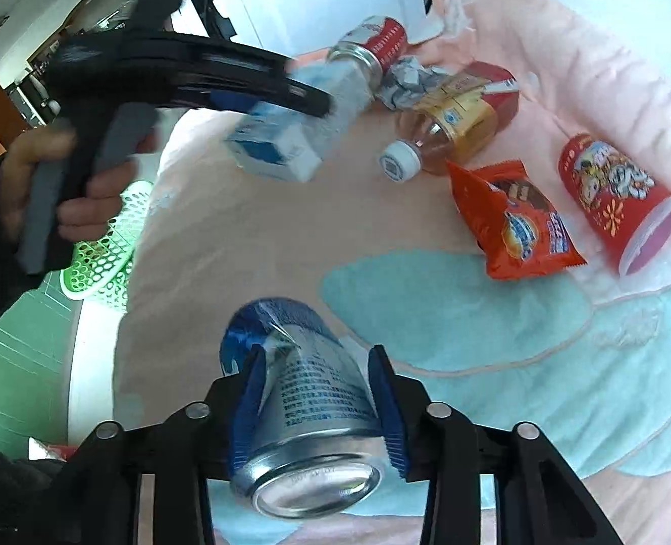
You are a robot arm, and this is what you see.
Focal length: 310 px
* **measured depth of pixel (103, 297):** 48.5 cm
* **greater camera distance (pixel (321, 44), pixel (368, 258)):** pixel (321, 44)
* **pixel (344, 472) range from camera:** 9.7 cm
